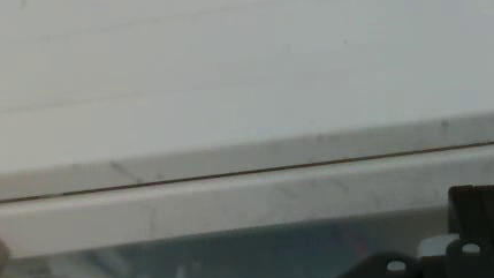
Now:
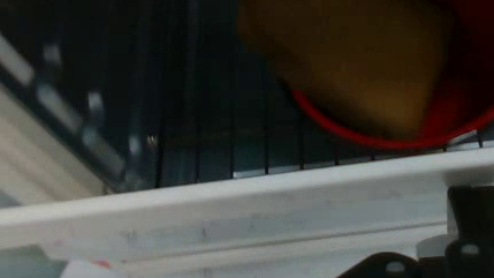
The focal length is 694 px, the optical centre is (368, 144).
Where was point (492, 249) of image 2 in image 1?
on the gripper
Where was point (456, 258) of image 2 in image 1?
on the gripper
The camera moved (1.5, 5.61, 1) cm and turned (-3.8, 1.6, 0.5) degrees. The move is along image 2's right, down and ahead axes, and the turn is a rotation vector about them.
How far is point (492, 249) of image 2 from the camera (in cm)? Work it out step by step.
Same point in image 1: it moves with the camera, so can't triangulate
Depth by eye ≈ 14.4 cm
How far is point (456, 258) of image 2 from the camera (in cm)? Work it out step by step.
Same point in image 1: it moves with the camera, so can't triangulate
Depth by eye ≈ 14.0 cm
